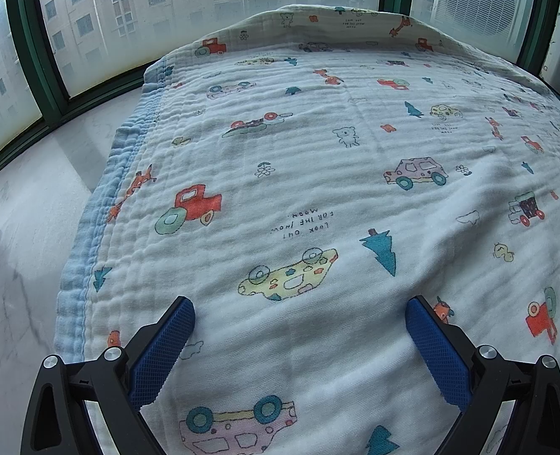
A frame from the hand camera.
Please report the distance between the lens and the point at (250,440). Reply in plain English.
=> 3.1 inches, roughly.
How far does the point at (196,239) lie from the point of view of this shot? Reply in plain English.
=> Close to 5.4 inches.
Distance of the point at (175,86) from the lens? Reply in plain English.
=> About 10.3 inches.
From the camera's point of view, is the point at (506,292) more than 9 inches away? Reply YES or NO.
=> NO
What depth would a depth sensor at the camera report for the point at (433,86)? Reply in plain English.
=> Close to 9.9 inches.
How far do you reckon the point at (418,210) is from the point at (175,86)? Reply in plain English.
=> Looks like 11.5 inches.
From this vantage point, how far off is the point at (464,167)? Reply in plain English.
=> 6.4 inches.
